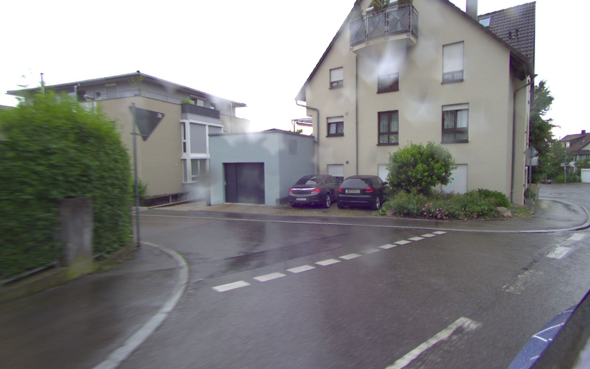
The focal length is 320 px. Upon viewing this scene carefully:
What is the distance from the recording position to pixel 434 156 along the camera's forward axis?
1306cm

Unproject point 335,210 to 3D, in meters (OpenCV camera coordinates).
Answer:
(1.72, 1.06, 13.81)

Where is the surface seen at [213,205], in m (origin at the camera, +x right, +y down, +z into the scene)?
(-4.26, 1.03, 16.49)

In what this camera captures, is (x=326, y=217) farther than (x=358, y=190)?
No

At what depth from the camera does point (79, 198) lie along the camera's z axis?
451cm

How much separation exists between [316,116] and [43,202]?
16.9 meters

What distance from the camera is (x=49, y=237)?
431 cm

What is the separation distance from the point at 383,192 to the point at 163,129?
52.1 feet

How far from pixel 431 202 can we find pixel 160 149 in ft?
59.8

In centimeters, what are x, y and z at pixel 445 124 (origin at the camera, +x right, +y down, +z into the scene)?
(731, -279, 1562)

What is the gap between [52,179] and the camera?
4200 millimetres

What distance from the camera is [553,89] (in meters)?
27.3

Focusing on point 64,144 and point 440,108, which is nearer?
point 64,144

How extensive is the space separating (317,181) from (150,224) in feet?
23.5

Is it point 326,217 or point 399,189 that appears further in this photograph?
point 399,189

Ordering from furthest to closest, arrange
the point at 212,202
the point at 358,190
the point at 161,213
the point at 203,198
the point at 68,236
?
the point at 203,198
the point at 212,202
the point at 161,213
the point at 358,190
the point at 68,236

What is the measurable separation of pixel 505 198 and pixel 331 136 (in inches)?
373

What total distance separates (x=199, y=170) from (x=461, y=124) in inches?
735

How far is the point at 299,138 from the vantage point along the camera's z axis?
17727 mm

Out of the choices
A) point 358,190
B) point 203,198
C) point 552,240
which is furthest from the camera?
point 203,198

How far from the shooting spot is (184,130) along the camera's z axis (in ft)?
79.7

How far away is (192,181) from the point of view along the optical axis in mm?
24364

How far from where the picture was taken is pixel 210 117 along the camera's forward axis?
87.3 feet
